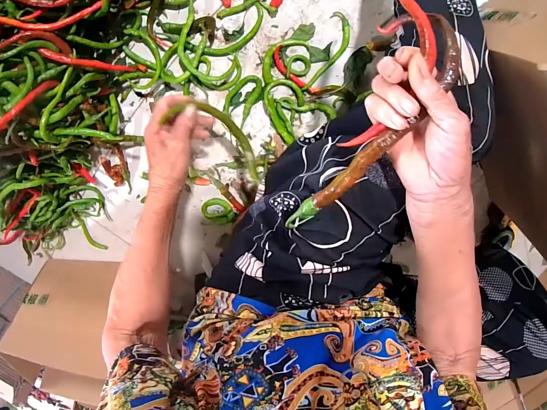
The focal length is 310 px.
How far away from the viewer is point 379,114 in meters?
0.221

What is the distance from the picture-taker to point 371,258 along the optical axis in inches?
12.60

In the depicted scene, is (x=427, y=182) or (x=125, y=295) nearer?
(x=427, y=182)

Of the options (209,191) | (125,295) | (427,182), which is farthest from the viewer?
(209,191)

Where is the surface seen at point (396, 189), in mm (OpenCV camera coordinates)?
(115, -15, 271)

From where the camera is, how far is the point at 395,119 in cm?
21.4

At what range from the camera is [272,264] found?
0.312 metres

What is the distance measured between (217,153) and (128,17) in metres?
0.301

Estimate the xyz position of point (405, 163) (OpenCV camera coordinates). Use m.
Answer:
(0.110, -0.035, 0.235)

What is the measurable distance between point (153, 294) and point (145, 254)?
53 mm

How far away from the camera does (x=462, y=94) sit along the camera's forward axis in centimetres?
23.7

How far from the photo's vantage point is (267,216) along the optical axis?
0.337 metres

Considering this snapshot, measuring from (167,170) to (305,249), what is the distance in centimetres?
19.2

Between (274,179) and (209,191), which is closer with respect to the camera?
(274,179)

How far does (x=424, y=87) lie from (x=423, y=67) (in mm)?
15

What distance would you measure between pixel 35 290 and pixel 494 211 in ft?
3.864

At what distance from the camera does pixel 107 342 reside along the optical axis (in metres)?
0.301

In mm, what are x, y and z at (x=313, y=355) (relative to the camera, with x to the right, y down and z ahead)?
(36, 126, 234)

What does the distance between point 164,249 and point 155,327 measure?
102 mm

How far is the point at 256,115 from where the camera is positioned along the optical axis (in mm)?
520

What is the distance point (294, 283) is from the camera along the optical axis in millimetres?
311

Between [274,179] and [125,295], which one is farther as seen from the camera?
[274,179]

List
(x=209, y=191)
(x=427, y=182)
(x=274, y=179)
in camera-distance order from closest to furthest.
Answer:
(x=427, y=182) < (x=274, y=179) < (x=209, y=191)
